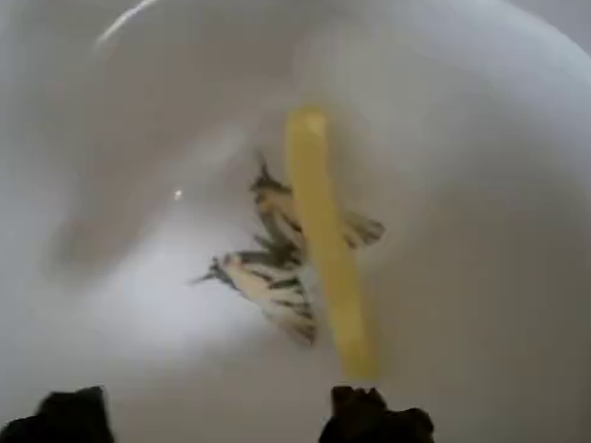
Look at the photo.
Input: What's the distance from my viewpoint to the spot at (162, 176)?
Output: 18.1 cm
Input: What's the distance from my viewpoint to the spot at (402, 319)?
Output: 16.9 cm
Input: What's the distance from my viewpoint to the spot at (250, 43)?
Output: 16.7 cm
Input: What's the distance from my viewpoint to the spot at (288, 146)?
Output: 17.0 cm
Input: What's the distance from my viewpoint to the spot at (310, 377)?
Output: 18.0 cm
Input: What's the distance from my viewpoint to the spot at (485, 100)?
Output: 15.3 cm
